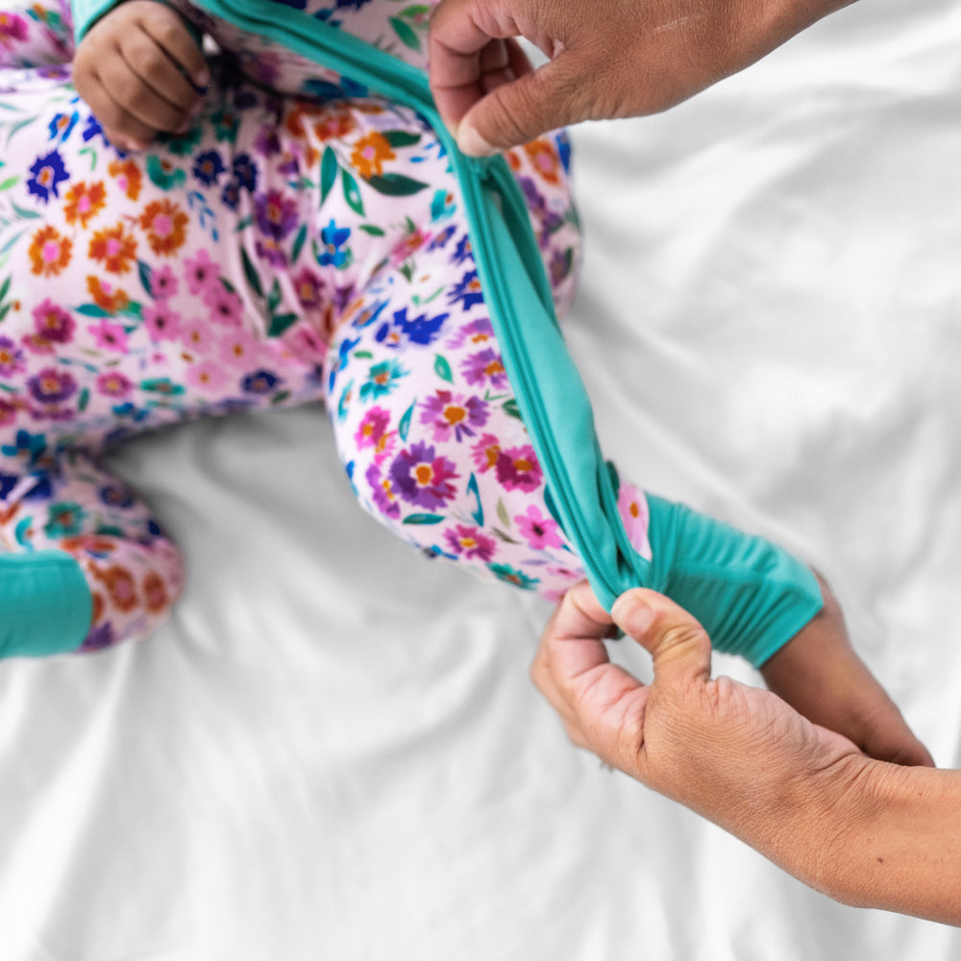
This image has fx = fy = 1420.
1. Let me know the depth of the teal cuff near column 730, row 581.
roughly 53.6 cm
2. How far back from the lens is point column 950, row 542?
roughly 61.8 cm
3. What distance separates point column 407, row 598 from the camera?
roughly 62.9 cm
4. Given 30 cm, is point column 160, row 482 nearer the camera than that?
nope
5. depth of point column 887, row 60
roughly 66.5 cm
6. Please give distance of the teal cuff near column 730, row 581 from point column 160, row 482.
roughly 26.4 cm
